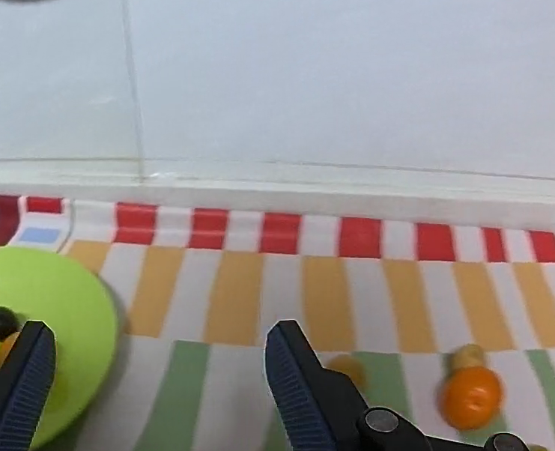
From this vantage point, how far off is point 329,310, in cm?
35.2 cm from the camera.
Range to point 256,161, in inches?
I'd say 16.3 in.
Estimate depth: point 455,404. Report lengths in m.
Its depth is about 0.257 m.
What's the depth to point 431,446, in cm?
Around 7.6 cm.
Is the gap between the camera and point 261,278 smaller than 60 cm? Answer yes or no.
Yes
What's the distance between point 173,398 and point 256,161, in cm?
The distance is about 22.4 cm.
